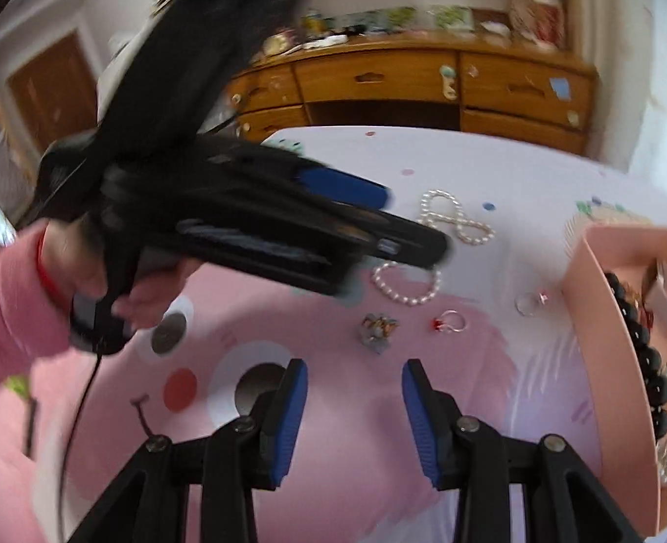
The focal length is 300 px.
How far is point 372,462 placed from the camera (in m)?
0.125

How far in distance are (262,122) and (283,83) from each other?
0.669 ft

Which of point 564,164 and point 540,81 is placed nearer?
point 564,164

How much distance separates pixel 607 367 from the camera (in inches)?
3.84

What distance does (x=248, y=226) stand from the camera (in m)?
0.074

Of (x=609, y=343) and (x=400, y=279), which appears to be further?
(x=400, y=279)

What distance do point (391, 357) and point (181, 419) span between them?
0.472 ft

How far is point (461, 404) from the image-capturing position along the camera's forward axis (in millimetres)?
133

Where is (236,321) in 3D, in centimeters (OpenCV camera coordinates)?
(-7.0, 3.5, 20.6)

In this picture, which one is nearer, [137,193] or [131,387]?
[137,193]

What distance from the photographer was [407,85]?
657 mm

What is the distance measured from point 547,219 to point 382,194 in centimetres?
14.4

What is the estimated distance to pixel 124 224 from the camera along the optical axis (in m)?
0.067

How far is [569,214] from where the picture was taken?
19.5cm

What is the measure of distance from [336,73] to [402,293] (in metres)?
0.792

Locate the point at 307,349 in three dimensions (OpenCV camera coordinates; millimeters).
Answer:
(-16, 47, 178)

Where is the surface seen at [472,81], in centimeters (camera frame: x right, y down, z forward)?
(32.3, -46.5, 55.9)

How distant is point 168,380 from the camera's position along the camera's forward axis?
18.7 cm

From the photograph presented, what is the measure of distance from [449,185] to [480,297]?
12.3 centimetres

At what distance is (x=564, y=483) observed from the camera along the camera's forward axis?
3.9cm

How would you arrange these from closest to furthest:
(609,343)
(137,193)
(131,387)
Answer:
(137,193) → (609,343) → (131,387)

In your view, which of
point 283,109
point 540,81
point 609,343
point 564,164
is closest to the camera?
point 609,343

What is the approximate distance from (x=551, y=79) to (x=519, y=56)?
8.9 centimetres
